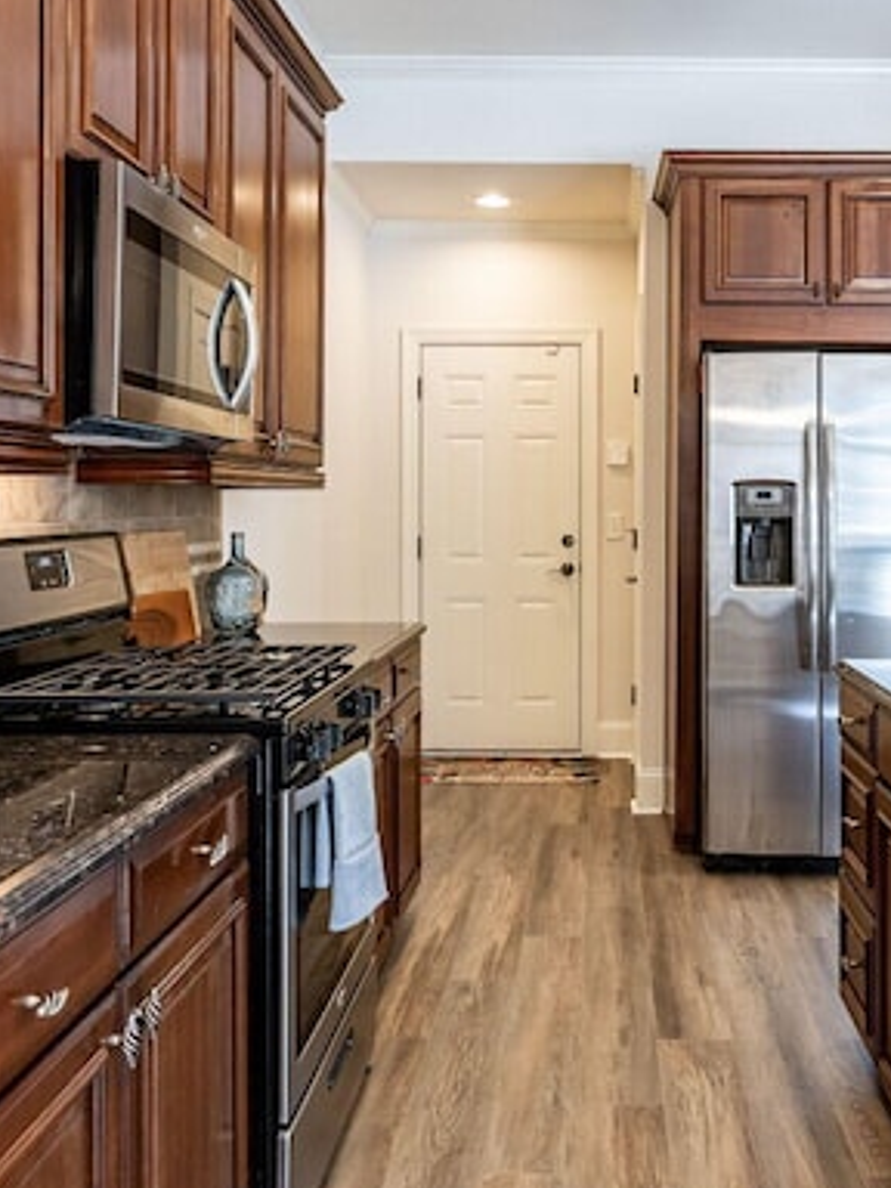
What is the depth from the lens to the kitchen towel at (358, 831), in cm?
209.2
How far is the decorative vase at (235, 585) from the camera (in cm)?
307.0
